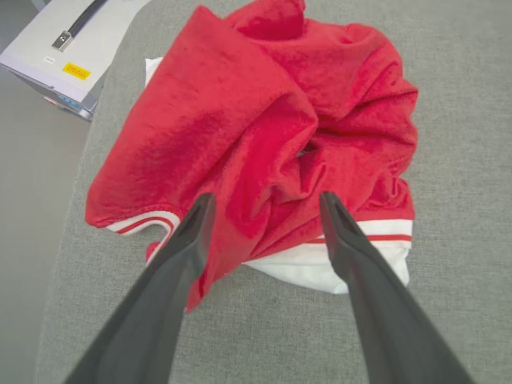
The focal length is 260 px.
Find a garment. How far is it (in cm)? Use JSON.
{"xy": [269, 123], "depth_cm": 11.8}
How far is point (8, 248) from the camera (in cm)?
55.9
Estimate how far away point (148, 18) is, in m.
0.26
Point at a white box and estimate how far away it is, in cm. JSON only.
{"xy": [29, 57], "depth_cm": 45.7}
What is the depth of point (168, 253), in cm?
7.8
